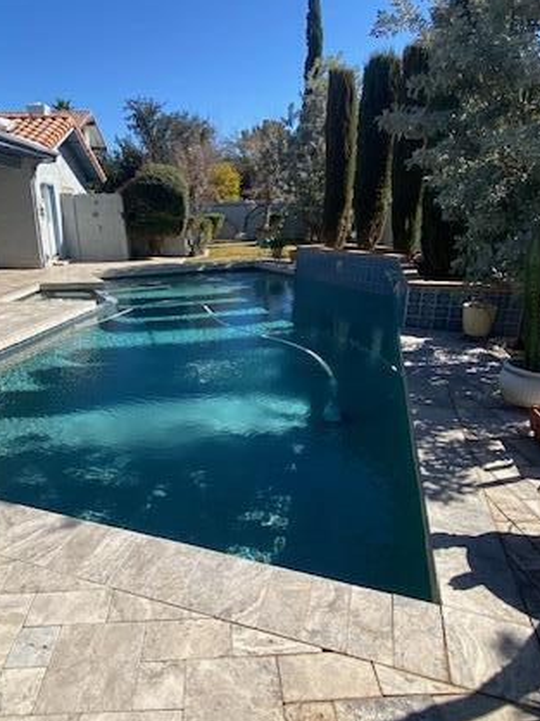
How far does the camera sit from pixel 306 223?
1996cm

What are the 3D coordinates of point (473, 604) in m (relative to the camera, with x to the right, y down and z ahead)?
(1.09, 1.32, 2.82)

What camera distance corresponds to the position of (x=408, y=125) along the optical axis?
7536mm

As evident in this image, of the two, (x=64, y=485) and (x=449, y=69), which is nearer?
(x=64, y=485)

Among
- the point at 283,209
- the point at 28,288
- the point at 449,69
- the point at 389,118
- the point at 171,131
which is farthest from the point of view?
the point at 171,131

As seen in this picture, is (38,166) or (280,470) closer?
(280,470)

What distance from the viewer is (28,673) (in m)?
2.29

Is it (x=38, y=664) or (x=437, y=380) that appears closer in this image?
(x=38, y=664)

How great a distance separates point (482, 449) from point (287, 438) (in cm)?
221

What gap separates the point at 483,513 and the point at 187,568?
6.92 feet

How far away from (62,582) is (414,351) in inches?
239

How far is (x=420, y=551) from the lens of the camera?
3.82 meters

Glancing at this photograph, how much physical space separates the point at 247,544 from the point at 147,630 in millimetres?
1623

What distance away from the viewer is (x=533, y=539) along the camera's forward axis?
337cm

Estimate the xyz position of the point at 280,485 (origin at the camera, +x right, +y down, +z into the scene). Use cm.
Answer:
(9, 125, 501)

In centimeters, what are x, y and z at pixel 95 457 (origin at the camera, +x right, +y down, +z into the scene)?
(-198, 109, 543)

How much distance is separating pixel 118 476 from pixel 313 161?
1692 centimetres

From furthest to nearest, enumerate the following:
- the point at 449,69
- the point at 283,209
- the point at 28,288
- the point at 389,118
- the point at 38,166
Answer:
the point at 283,209
the point at 38,166
the point at 28,288
the point at 389,118
the point at 449,69

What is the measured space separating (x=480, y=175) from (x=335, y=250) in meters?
9.02

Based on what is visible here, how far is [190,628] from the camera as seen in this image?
259 centimetres

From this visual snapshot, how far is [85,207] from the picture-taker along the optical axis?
17831mm

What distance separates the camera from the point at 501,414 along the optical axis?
5.32 m

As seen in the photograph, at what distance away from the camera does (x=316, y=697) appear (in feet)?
7.40
